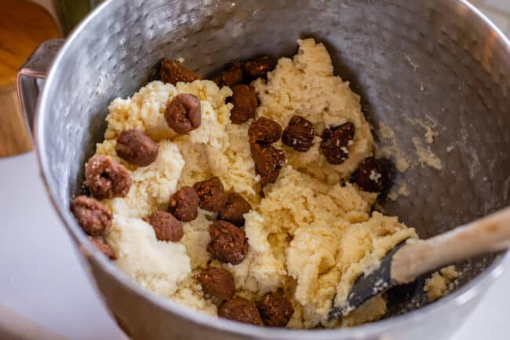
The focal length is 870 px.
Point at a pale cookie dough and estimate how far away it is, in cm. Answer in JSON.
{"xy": [278, 223], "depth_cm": 47.8}
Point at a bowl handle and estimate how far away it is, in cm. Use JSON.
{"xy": [34, 78], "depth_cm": 42.8}
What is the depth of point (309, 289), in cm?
45.0
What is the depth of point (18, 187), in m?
0.513
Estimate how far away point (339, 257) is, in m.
0.459
